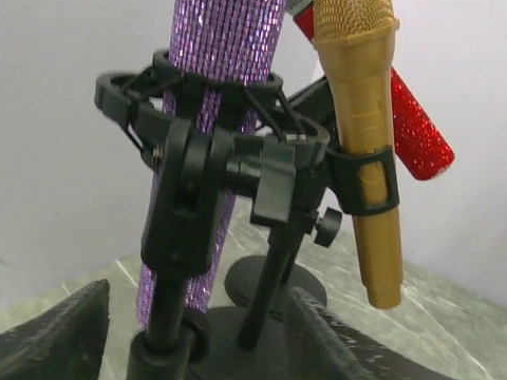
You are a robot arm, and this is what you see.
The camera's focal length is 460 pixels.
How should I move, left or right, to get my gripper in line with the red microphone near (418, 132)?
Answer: Right
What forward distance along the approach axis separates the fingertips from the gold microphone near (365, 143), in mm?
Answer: 152 mm
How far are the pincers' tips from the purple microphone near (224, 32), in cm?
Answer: 9.3 cm
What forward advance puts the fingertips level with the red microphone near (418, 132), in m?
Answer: 0.237 m
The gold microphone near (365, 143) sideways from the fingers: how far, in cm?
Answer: 10.1 cm right
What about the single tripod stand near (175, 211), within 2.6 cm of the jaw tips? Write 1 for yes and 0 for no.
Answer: 0
